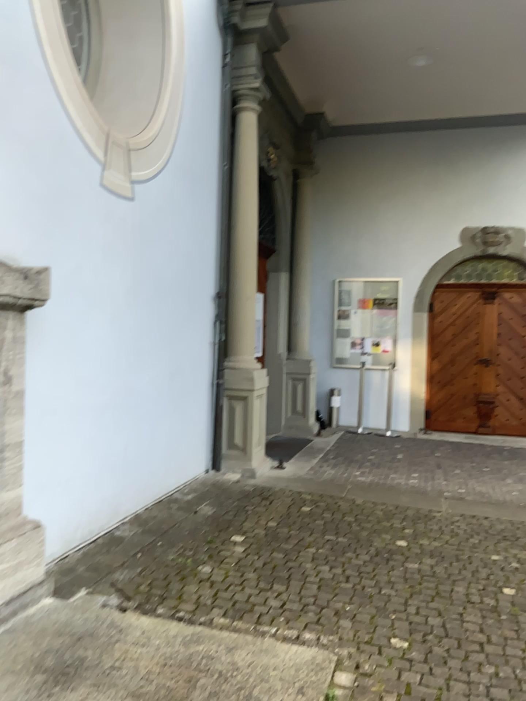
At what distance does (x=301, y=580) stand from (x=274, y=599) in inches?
12.5

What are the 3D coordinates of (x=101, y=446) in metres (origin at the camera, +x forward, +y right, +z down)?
(3.83, -1.04, 0.67)

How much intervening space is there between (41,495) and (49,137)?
194 cm

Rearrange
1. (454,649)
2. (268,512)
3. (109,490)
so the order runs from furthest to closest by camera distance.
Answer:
(268,512), (109,490), (454,649)

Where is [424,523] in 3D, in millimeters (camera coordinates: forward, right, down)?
(4582, 1265, 1401)

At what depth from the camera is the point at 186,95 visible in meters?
4.95

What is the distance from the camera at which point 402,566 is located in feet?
12.1

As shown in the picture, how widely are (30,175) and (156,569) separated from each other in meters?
2.27

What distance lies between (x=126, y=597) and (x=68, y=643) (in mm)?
515

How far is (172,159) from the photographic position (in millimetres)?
4762

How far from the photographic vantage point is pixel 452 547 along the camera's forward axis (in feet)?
13.4

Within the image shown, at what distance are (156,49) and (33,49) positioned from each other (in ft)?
6.01

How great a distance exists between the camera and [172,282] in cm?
486

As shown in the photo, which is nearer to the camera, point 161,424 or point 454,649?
point 454,649

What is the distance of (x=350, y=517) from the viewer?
15.1ft

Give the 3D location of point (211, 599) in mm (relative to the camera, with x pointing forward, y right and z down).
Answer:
(3037, -262, 1324)

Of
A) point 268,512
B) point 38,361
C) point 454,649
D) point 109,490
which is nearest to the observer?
point 454,649

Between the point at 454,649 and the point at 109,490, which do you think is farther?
the point at 109,490

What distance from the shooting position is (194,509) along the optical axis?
15.1 ft

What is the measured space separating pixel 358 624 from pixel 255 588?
608 mm

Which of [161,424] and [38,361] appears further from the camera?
[161,424]

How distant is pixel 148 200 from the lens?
436cm

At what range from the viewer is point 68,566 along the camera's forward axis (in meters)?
3.29
